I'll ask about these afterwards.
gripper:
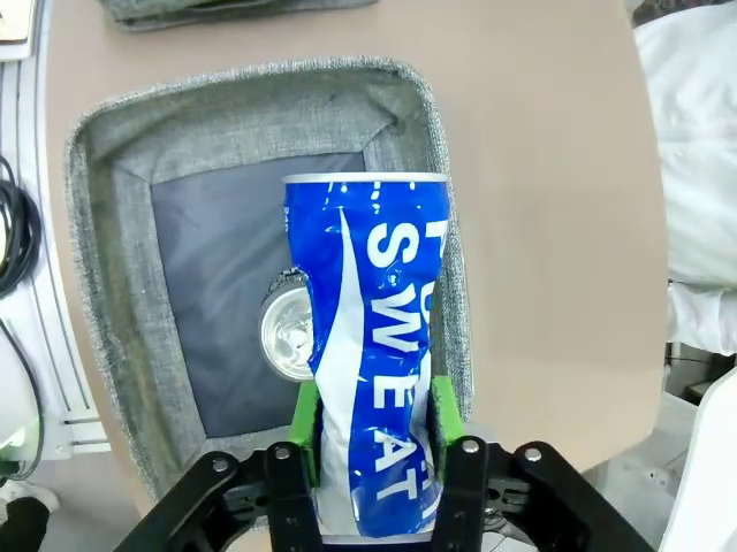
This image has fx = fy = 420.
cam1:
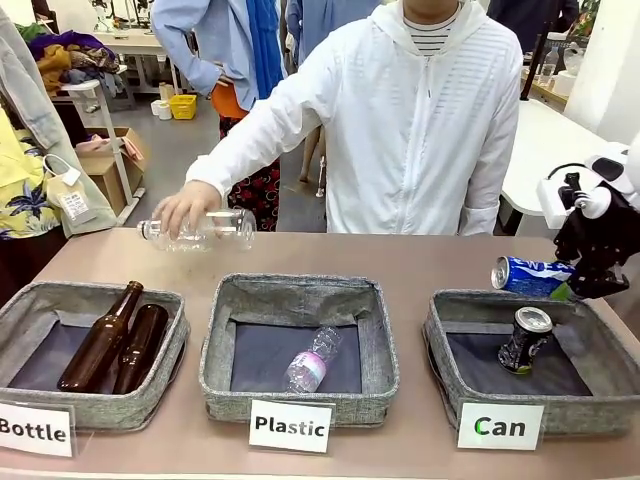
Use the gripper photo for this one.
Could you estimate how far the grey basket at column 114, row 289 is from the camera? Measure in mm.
240 millimetres
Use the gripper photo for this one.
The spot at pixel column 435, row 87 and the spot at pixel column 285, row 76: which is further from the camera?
the spot at pixel column 435, row 87
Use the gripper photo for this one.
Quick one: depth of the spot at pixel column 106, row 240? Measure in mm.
238 millimetres
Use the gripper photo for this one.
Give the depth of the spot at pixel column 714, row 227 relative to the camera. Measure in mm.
343 millimetres
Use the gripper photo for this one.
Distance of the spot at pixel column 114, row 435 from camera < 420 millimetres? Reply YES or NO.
YES
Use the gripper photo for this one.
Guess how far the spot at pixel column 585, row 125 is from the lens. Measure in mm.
343 millimetres
